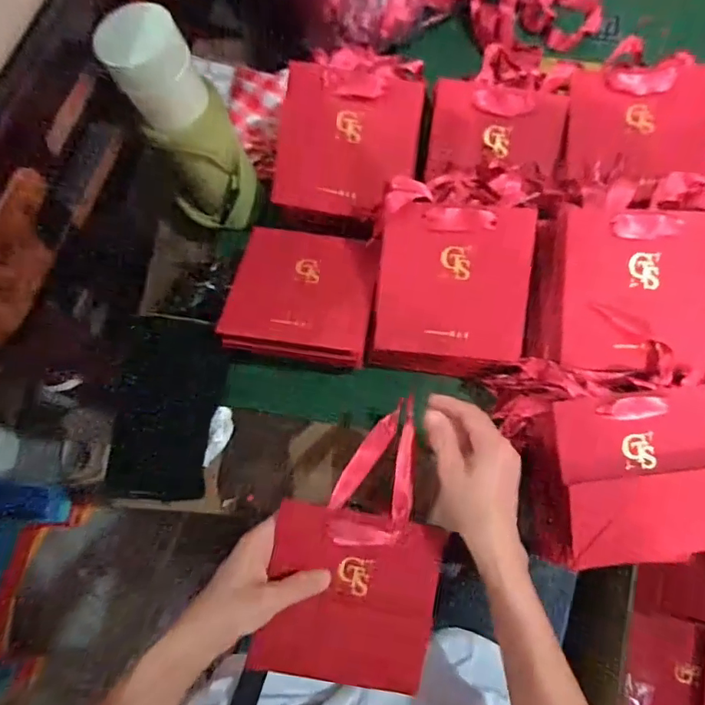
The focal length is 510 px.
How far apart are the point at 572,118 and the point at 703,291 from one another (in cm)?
23.0

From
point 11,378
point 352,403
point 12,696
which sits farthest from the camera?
point 12,696

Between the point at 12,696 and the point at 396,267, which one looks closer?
the point at 396,267

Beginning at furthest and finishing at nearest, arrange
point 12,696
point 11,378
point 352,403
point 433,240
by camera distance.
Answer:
point 12,696, point 11,378, point 352,403, point 433,240

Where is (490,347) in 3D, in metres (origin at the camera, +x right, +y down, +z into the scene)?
(0.133, -0.003, 0.478)

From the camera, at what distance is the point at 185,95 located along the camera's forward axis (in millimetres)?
501

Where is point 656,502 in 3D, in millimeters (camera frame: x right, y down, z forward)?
(264, 130, 409)

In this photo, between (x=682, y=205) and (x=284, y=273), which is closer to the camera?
(x=682, y=205)

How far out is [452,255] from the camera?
48.4 cm

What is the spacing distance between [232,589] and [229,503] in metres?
0.159

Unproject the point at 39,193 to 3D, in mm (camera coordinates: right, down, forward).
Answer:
(-246, -123, 448)

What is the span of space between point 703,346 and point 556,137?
0.265m

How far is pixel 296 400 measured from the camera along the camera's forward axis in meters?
0.549

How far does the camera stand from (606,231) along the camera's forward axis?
1.427 feet

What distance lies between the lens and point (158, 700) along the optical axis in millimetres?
360

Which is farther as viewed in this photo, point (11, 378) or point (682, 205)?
point (11, 378)

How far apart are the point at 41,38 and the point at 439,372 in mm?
411

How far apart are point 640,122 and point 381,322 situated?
0.339m

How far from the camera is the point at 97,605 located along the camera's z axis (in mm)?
1061

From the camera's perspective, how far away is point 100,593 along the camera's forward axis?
106.2 cm

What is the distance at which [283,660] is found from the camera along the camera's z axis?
0.397 m

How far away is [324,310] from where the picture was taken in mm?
541

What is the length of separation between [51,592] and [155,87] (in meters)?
0.971
